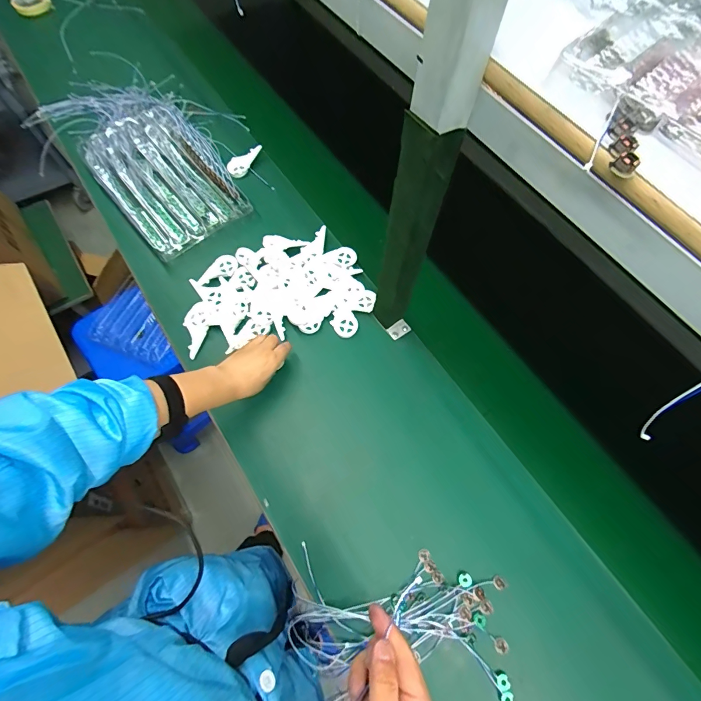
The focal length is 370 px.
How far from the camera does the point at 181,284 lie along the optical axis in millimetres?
761

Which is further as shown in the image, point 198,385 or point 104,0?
point 104,0

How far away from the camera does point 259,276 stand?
713 millimetres

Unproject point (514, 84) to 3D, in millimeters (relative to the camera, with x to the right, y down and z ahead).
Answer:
(129, -210, 293)

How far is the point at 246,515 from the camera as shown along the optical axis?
4.204ft

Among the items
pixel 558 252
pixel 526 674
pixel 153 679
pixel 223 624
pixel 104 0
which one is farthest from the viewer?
pixel 104 0

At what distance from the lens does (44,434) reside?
0.301 metres

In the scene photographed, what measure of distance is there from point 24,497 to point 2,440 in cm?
5.1

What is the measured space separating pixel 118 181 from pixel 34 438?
70.0 cm

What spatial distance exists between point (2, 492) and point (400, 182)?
1.483ft

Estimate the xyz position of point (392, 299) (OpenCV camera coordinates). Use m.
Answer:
(0.069, -0.083, 0.607)

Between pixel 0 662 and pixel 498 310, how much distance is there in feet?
2.681

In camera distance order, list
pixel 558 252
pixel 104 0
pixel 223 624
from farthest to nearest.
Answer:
pixel 104 0, pixel 558 252, pixel 223 624

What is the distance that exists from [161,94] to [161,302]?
56.5cm

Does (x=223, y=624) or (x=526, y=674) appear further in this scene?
(x=526, y=674)

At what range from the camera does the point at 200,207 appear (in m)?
0.802

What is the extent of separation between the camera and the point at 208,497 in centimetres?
129.8

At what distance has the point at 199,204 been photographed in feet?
2.635

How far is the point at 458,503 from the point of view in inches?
22.98

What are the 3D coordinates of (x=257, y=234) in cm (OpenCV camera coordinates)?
(-20.0, -24.9, 80.1)

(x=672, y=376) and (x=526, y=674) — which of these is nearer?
(x=526, y=674)

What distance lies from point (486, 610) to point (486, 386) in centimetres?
46.3

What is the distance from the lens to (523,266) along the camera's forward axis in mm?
734
